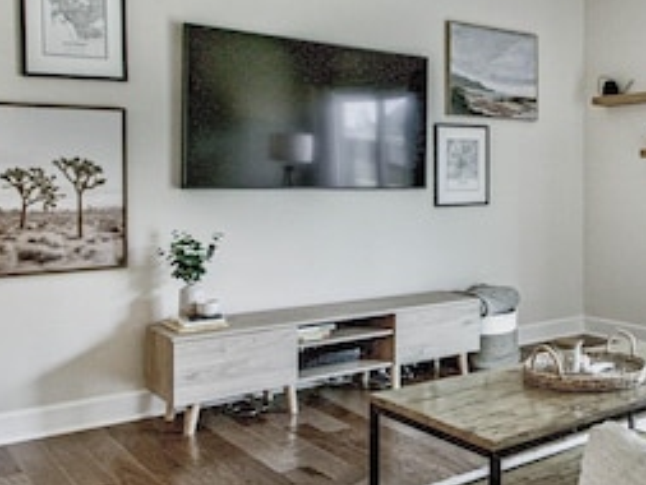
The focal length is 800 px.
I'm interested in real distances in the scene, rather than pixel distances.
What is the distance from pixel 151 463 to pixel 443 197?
92.1 inches

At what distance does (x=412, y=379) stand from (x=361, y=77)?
1775mm

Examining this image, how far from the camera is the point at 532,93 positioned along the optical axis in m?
5.29

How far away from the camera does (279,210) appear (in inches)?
177

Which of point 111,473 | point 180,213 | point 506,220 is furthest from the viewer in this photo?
point 506,220

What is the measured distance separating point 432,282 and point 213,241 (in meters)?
1.44

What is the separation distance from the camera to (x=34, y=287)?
3.99 metres

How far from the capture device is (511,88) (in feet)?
17.1

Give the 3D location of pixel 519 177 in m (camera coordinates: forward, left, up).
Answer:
(5.30, -1.33, 0.44)

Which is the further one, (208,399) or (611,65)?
(611,65)

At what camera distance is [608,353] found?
9.27 feet

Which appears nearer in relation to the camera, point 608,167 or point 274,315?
point 274,315

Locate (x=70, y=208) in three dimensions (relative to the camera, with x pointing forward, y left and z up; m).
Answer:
(3.99, 1.09, 0.16)

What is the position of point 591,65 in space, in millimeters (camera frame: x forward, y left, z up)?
(5466, -1909, 1279)

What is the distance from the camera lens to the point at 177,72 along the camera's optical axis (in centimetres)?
420

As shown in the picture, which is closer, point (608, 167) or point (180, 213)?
point (180, 213)

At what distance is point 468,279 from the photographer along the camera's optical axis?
5163 mm

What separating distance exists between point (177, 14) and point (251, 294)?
1453 mm

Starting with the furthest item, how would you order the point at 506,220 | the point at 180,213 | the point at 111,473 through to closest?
the point at 506,220, the point at 180,213, the point at 111,473

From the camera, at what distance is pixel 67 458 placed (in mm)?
3680

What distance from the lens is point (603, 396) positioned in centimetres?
242

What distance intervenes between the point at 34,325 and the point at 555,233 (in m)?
3.26

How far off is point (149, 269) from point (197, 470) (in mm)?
1160
